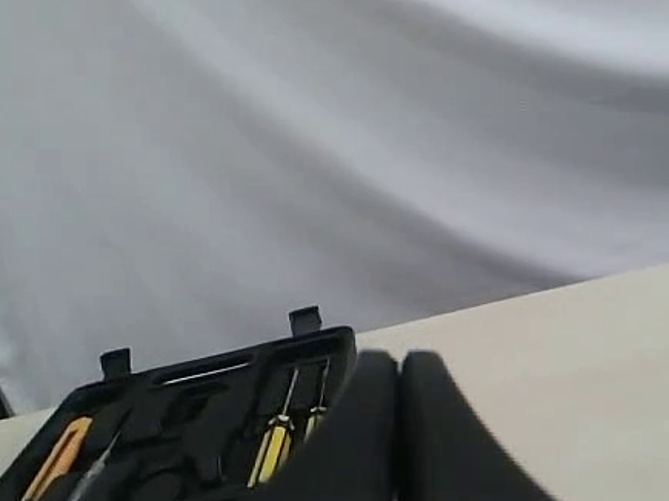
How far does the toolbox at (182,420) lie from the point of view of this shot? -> 63.6 cm
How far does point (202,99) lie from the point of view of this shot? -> 108.6 cm
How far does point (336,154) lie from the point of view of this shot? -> 108.7 cm
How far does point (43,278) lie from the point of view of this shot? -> 123.1 cm
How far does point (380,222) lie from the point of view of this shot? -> 111.4 cm
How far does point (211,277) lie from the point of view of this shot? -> 119.2 cm
